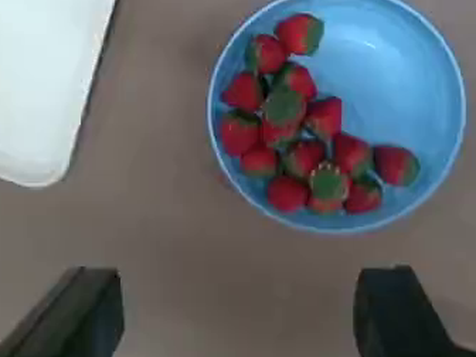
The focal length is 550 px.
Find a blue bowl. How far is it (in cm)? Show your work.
Location: (381, 58)
Edge pixels: (207, 109), (465, 109)
Apparent span = 465 - 207 = 258 px
Actual span ~ 19.8 cm
Distance from the camera = focal length * actual span / apparent span = 550 * 19.8 / 258 = 42.2 cm
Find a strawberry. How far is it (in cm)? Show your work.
Location: (299, 31)
Edge pixels: (277, 26), (320, 40)
Apparent span = sqrt((320 - 277)**2 + (40 - 26)**2) = 45 px
Actual span ~ 3.4 cm
Distance from the camera = focal length * actual span / apparent span = 550 * 3.4 / 45 = 41.6 cm
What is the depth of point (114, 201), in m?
0.482
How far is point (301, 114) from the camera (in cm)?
39.6
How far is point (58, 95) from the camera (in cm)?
45.8
